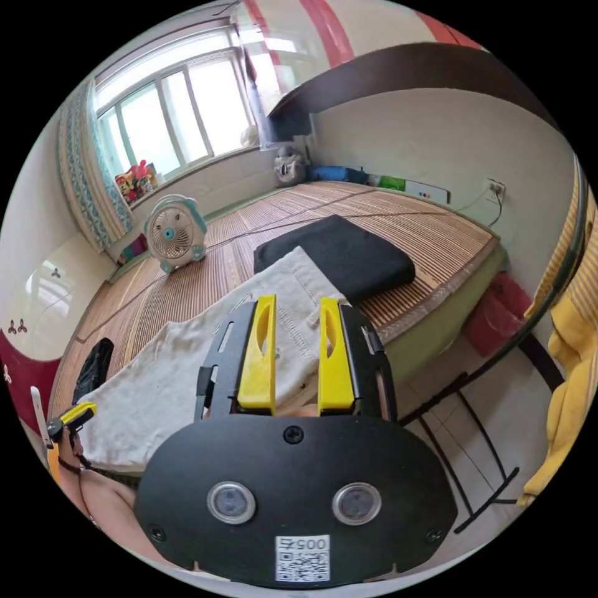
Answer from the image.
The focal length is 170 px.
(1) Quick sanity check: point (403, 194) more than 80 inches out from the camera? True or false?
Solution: False.
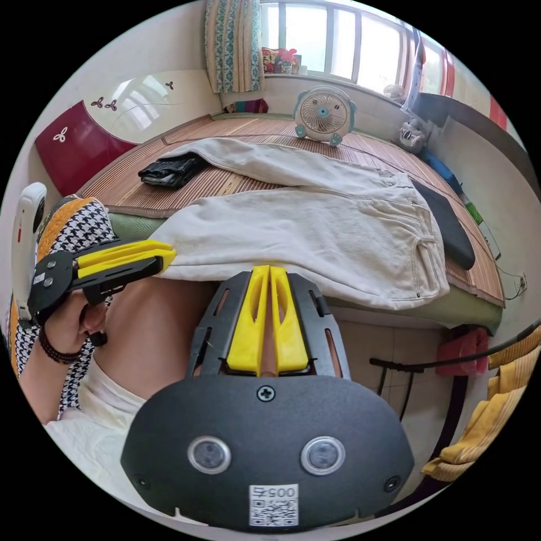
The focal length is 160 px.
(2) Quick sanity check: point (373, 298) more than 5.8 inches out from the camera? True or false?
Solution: True.
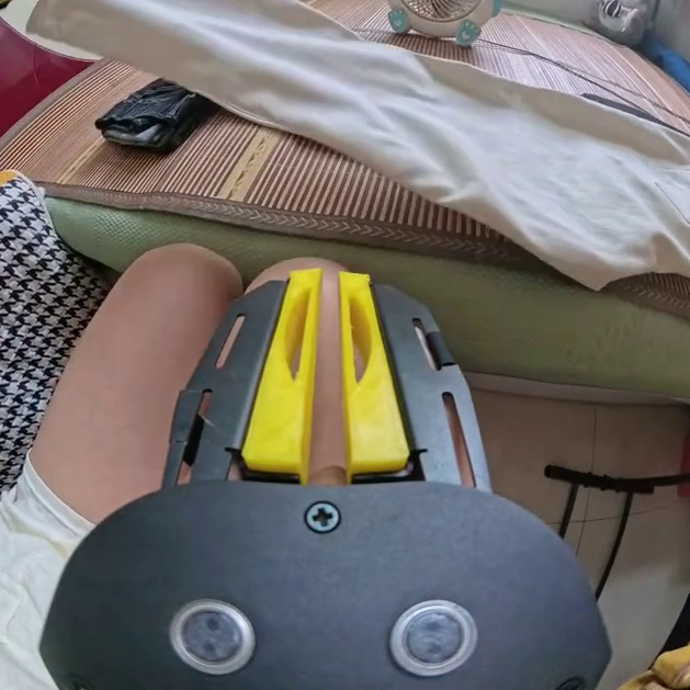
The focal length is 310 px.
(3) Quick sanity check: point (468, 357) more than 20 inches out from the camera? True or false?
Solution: False.
